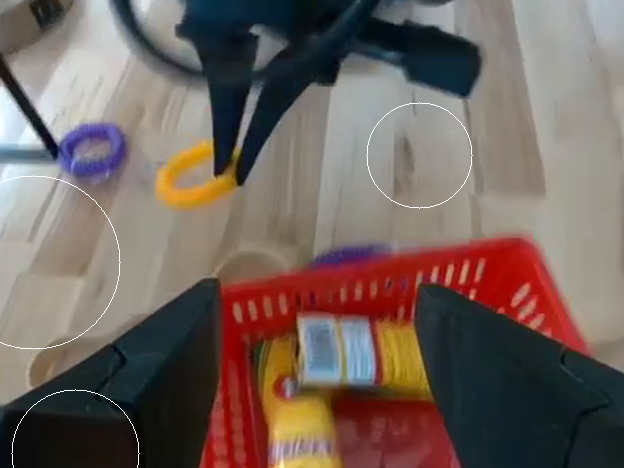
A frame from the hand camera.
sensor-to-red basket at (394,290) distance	9.4in.
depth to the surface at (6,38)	15.8in.
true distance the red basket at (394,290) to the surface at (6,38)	15.1in.
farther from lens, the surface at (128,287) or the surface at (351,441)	The surface at (128,287).
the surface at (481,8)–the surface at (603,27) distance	3.4in.
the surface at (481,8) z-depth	15.7in.
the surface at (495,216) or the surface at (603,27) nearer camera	The surface at (495,216).
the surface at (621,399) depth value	2.5in.
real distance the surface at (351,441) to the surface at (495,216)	5.9in.
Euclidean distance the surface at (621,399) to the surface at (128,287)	10.4in.
